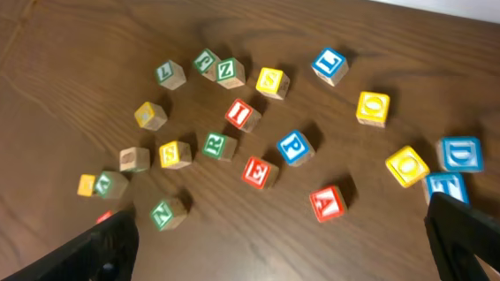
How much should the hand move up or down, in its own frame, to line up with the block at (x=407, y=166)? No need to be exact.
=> Down: 9 centimetres.
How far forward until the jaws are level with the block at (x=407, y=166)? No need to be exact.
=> About 17 centimetres.
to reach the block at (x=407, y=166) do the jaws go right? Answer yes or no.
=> Yes.
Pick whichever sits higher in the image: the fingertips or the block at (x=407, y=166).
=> The block at (x=407, y=166).
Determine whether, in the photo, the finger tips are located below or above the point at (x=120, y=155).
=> Below.
